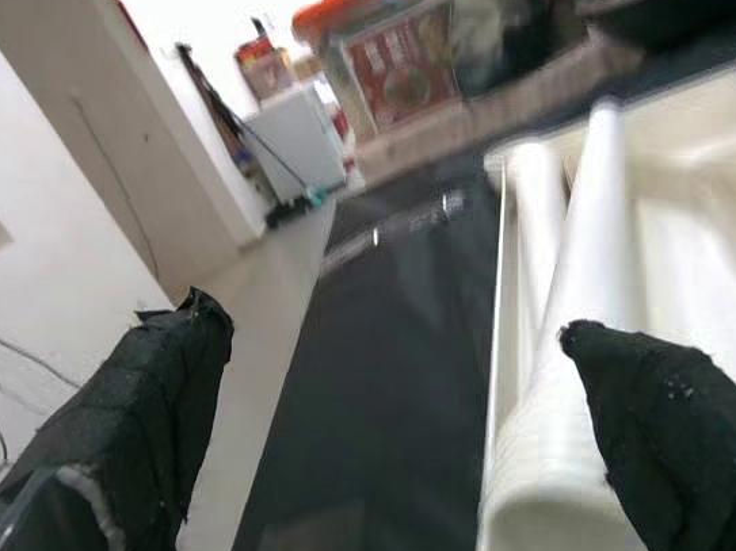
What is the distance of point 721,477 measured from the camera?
0.213ft

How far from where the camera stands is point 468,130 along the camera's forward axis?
1102 mm

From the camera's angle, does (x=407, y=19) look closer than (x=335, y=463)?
No

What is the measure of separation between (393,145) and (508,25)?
0.312m

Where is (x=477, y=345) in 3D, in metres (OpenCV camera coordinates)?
(0.069, 0.045, 0.350)

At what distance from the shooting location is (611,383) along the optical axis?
9.1 cm

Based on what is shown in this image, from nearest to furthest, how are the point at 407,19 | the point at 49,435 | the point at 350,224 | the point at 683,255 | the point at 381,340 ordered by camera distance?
the point at 49,435 < the point at 683,255 < the point at 381,340 < the point at 350,224 < the point at 407,19

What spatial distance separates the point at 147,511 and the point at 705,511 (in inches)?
2.72

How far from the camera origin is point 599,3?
80.0cm

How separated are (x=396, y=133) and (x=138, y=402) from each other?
1.110m

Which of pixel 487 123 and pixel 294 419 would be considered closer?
pixel 294 419

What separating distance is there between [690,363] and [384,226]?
1.814 ft

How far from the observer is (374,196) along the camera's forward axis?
76.5 cm

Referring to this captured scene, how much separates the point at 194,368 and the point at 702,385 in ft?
0.236

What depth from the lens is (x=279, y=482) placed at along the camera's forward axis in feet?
1.081

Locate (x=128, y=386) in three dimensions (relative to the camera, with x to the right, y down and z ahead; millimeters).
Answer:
(-30, 14, 70)

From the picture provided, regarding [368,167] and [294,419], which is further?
[368,167]

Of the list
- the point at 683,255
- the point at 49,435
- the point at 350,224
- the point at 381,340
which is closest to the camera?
the point at 49,435

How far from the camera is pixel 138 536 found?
0.068 metres

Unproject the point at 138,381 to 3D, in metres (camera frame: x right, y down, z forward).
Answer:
(-0.029, 0.014, 0.071)

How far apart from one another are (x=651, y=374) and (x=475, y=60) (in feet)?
3.505

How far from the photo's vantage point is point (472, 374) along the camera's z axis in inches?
12.94

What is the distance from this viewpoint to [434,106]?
1117 mm
